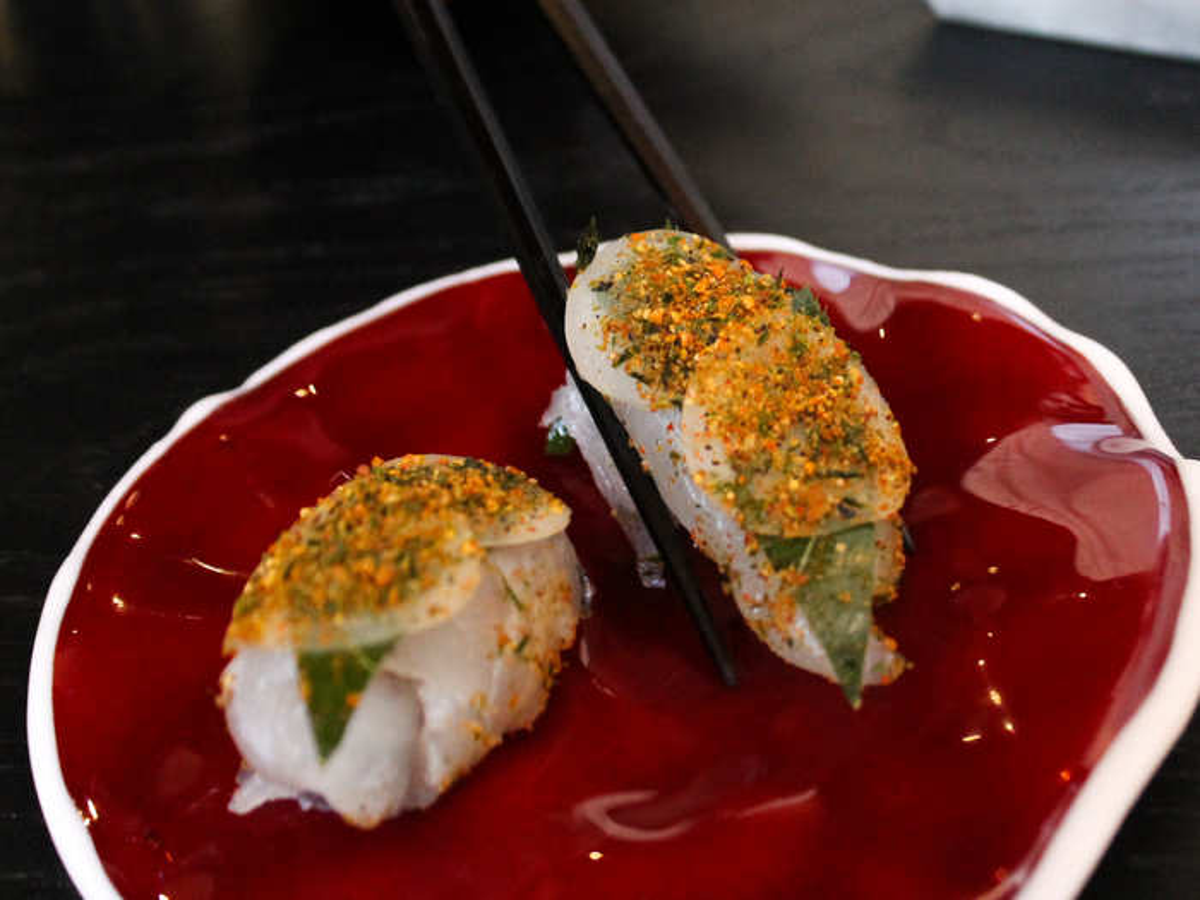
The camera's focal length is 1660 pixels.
object width the nigiri sushi at (750, 439): 0.04 metres
longest extent of the nigiri sushi at (750, 439): 0.06 metres
the nigiri sushi at (750, 439) camera distance: 0.20 metres
